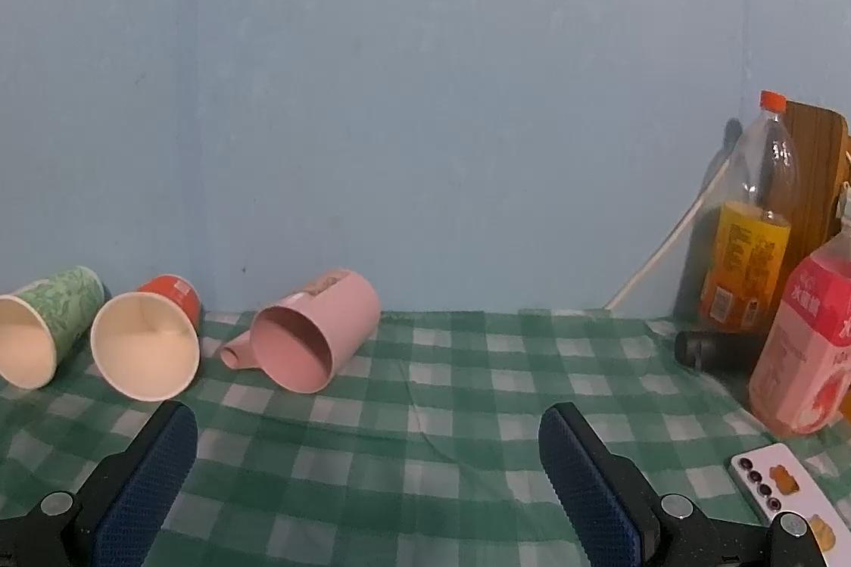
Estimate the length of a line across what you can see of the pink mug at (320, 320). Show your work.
Physical size ≈ 11.1 cm
Opposite edges: (266, 372), (365, 278)
Apparent size = √((365 − 266)² + (372 − 278)²) = 137 px
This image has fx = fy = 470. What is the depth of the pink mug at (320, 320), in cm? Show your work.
Distance from the camera = focal length × physical size ÷ apparent size = 470 × 11.1 ÷ 137 = 38.1 cm
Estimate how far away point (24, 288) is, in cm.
32.3
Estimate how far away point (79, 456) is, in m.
0.264
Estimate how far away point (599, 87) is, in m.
0.367
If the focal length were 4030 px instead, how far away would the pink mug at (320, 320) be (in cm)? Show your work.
Distance from the camera = focal length × physical size ÷ apparent size = 4030 × 11.1 ÷ 137 = 326.5 cm
